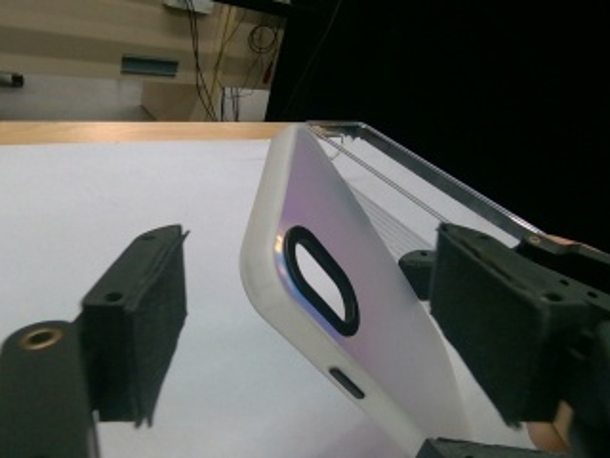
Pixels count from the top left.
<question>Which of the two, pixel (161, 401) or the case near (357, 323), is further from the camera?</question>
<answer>pixel (161, 401)</answer>
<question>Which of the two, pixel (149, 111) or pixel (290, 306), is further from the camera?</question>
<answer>pixel (149, 111)</answer>
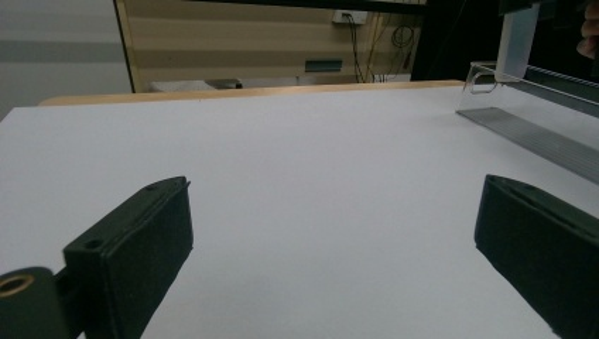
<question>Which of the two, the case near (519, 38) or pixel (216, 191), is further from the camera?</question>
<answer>the case near (519, 38)</answer>
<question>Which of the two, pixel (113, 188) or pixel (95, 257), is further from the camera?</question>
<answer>pixel (113, 188)</answer>
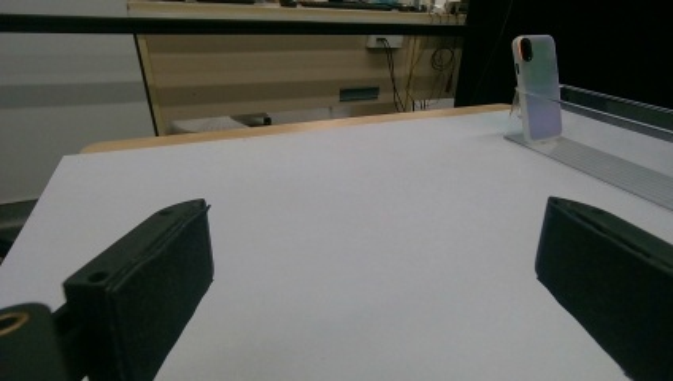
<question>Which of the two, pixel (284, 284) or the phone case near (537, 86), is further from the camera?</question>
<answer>the phone case near (537, 86)</answer>
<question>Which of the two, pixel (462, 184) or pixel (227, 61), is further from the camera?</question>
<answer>pixel (227, 61)</answer>
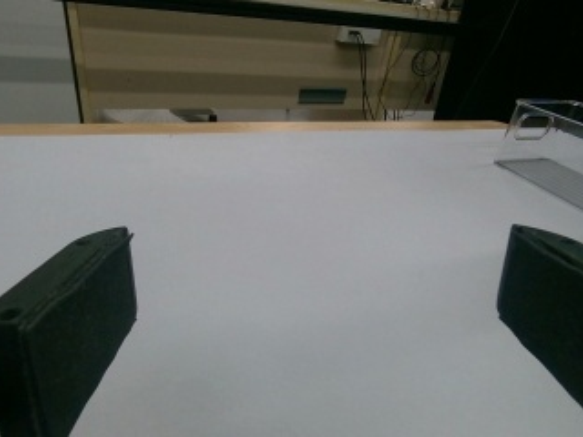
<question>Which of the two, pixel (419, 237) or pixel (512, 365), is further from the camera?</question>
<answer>pixel (419, 237)</answer>
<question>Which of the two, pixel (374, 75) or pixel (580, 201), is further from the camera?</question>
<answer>pixel (374, 75)</answer>
